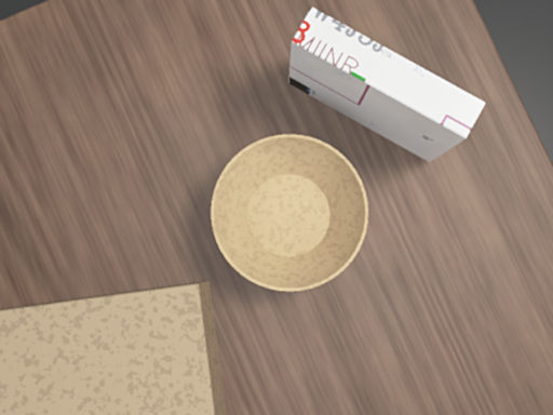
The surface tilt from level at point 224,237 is 57°.
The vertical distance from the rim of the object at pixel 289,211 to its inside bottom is 27 millimetres.
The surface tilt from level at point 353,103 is 90°.
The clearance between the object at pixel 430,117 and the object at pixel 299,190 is 30 millimetres.
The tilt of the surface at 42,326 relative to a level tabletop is 0°.
